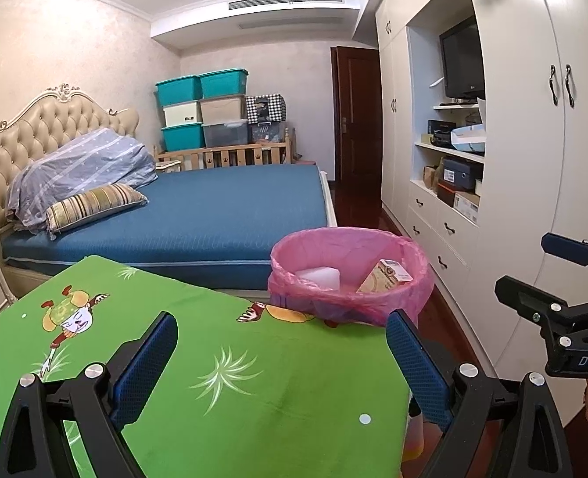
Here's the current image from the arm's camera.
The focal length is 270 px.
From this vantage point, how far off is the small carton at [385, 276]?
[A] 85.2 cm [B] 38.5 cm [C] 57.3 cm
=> B
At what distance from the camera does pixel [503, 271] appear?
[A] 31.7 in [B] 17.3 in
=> A
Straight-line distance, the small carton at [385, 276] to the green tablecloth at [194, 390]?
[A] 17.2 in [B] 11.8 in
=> B
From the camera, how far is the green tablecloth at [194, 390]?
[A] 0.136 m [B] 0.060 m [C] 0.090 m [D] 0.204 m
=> D
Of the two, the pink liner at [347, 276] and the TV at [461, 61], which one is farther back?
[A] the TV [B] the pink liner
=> A
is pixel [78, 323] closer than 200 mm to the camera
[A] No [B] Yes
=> A
